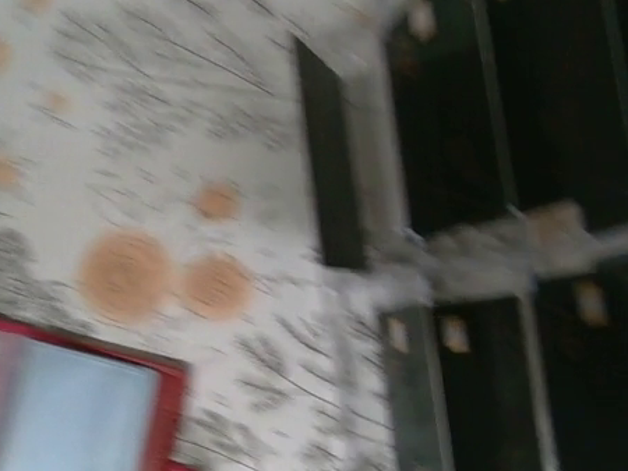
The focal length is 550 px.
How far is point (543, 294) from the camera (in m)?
0.163
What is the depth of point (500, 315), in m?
0.170
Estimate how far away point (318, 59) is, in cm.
22.1
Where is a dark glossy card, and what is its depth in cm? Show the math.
Pixel: (482, 344)
Opposite edges: (448, 416), (531, 404)
Size in the image = sqrt((531 - 448)**2 + (416 - 404)**2) = 84 px
True size ~ 2.5 cm
Distance = focal length * true size / size in the image = 550 * 2.5 / 84 = 16.4 cm
